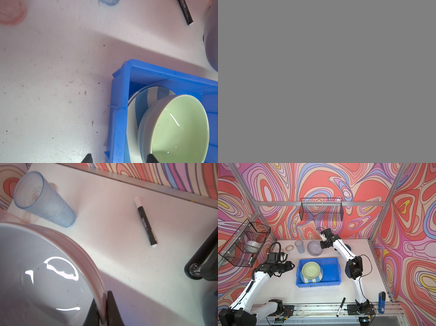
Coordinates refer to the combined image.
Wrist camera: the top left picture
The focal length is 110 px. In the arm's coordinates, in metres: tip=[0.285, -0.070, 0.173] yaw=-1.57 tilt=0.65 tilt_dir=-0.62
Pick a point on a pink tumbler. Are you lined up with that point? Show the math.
Pink tumbler: at (3, 10)
Spot straight below the gripper: (87, 126)
Error right in the picture ≈ -0.143 m
Error up in the picture ≈ 0.192 m
Picture right, in the arm's axes = (cos(yaw), sin(yaw)) = (cos(-1.57), sin(-1.57)) = (0.001, -1.000)
Picture up, in the arm's axes = (-sin(yaw), cos(yaw)) = (1.000, 0.001)
Move = error right × picture right + error up × picture up = -0.143 × (0.001, -1.000) + 0.192 × (1.000, 0.001) = (0.192, 0.143) m
Target = tip + move = (0.285, -0.070) + (0.192, 0.143) = (0.477, 0.073) m
Distance to move = √(0.192² + 0.143²) = 0.239 m
Lined up (within 0.02 m)? 0.239 ≥ 0.02, so no
